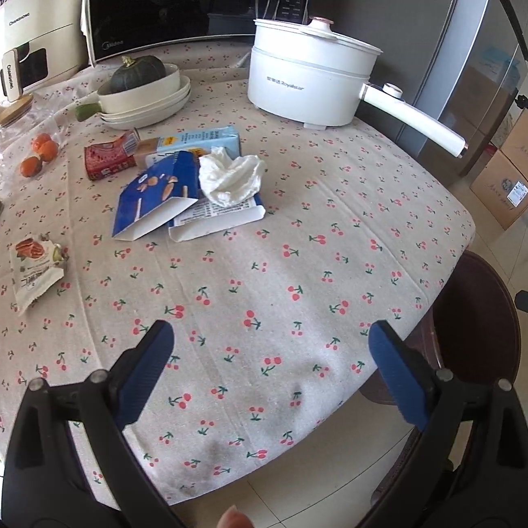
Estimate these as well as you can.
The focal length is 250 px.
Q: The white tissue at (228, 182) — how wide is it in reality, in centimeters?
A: Approx. 5.9 centimetres.
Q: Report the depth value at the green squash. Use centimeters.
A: Approx. 27.5 centimetres.
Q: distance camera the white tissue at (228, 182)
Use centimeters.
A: Approx. 21.0 centimetres.
